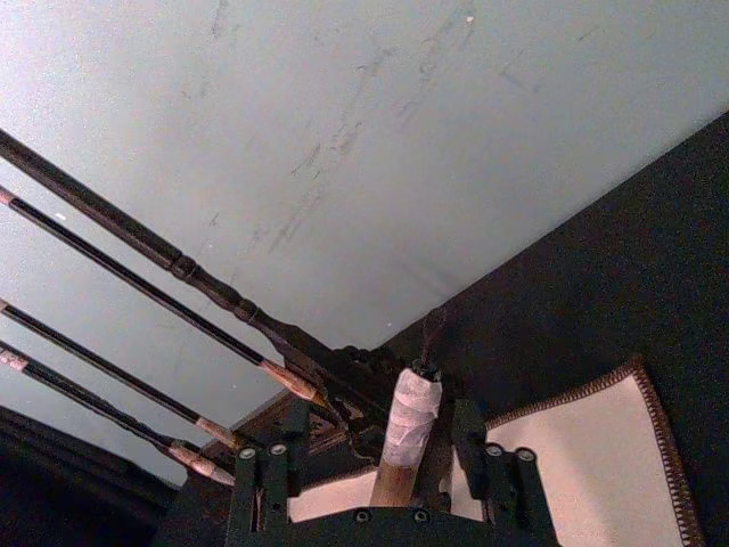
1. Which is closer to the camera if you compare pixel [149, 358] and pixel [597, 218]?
pixel [597, 218]
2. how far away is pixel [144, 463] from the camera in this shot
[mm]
960mm
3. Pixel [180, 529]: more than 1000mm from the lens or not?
no
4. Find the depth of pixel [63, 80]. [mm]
369mm
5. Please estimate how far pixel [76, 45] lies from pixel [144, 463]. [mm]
886mm
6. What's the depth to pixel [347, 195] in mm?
382mm
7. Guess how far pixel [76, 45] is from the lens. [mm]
345mm
